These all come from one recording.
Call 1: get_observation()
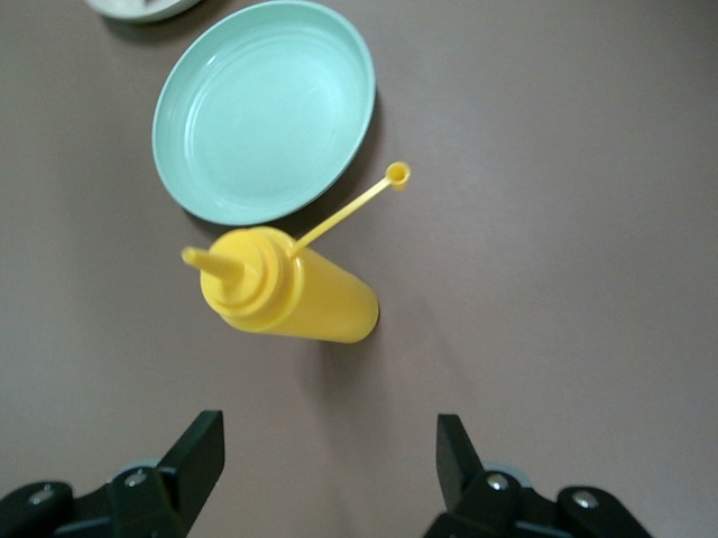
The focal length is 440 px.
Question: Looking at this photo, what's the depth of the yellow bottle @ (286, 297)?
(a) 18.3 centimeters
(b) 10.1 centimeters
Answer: (a) 18.3 centimeters

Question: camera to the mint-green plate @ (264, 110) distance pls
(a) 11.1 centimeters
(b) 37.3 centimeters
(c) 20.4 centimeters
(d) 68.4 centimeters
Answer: (b) 37.3 centimeters

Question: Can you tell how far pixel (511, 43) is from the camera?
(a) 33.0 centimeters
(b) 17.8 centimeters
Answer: (a) 33.0 centimeters

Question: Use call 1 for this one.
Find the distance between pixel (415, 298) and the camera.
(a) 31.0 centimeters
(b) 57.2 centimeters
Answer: (a) 31.0 centimeters

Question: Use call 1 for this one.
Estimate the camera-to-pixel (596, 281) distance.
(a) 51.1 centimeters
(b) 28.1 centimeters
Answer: (b) 28.1 centimeters

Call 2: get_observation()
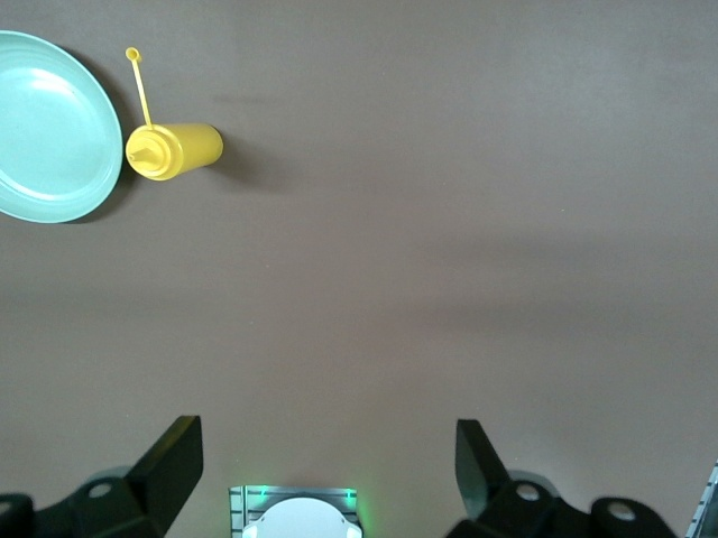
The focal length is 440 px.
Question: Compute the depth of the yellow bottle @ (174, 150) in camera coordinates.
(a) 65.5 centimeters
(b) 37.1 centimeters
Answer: (b) 37.1 centimeters

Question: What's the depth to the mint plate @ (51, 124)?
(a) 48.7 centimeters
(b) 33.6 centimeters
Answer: (a) 48.7 centimeters

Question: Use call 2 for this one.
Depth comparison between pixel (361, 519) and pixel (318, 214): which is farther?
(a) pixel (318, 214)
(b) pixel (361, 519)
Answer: (b) pixel (361, 519)

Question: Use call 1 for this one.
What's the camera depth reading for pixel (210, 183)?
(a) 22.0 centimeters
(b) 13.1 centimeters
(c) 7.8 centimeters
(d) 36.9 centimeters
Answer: (d) 36.9 centimeters

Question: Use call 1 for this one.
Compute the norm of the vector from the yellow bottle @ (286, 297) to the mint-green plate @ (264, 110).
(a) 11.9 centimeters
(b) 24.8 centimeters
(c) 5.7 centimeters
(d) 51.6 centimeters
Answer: (b) 24.8 centimeters

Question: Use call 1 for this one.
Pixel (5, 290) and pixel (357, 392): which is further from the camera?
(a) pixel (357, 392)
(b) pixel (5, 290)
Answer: (b) pixel (5, 290)

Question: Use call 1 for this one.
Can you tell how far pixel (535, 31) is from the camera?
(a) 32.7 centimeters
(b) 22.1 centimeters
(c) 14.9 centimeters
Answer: (a) 32.7 centimeters

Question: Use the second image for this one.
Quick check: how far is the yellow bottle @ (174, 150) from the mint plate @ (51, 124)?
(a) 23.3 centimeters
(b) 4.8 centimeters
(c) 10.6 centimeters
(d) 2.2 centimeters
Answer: (a) 23.3 centimeters

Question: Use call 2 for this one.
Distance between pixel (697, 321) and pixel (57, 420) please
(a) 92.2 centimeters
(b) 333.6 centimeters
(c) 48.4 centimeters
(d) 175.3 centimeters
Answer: (a) 92.2 centimeters

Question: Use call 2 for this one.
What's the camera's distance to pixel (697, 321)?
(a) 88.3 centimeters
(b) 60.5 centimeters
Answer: (b) 60.5 centimeters

